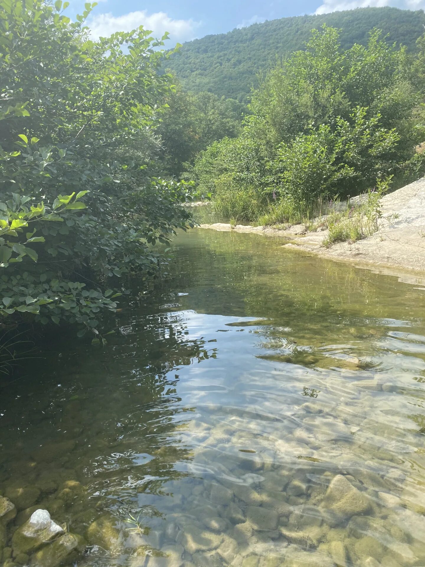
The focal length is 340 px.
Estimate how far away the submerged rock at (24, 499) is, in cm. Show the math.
Opposite edges: (4, 495), (40, 493)
True size ≈ 22.4 cm
Apparent size = √((40 - 4)² + (495 - 493)²) = 36 px
Distance = focal length × true size / apparent size = 340 × 22.4 / 36 = 211.6 cm
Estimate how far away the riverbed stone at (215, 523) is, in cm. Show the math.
Opposite edges: (203, 521), (227, 525)
True size ≈ 13.1 cm
Apparent size = √((227 - 203)² + (525 - 521)²) = 24 px
Distance = focal length × true size / apparent size = 340 × 13.1 / 24 = 185.6 cm
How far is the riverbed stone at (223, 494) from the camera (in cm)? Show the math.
Opposite edges: (210, 490), (232, 498)
True size ≈ 13.5 cm
Apparent size = √((232 - 210)² + (498 - 490)²) = 23 px
Distance = focal length × true size / apparent size = 340 × 13.5 / 23 = 199.6 cm
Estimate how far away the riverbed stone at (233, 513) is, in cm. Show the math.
Opposite edges: (234, 503), (234, 524)
True size ≈ 11.8 cm
Apparent size = 524 - 503 = 21 px
Distance = focal length × true size / apparent size = 340 × 11.8 / 21 = 191.0 cm
